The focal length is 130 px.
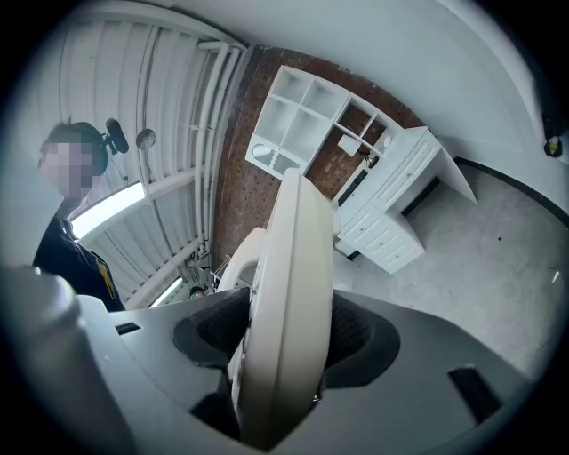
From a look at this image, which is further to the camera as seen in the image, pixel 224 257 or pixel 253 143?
pixel 224 257

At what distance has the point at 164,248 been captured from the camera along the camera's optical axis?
2209 millimetres

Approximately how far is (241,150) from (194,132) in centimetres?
73.7

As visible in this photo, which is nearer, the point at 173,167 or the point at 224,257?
the point at 173,167

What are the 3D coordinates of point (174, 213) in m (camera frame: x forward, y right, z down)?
(2.041, -1.978, -0.222)

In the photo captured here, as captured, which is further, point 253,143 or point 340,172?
point 340,172

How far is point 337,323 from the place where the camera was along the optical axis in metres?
0.068

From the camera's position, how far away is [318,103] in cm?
101.2

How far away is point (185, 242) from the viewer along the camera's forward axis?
9.187 ft

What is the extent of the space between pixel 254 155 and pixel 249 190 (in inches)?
29.20

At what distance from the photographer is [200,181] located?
171.6 cm

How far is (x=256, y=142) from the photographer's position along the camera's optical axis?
1.216m

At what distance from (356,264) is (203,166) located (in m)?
2.590

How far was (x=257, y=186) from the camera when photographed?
6.190 feet

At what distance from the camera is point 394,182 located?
0.675 m

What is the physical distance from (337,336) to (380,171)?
1147 mm

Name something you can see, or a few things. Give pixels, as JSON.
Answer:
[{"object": "telephone", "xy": [290, 292]}]

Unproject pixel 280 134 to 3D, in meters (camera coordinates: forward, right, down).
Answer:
(1.306, -0.038, -1.001)
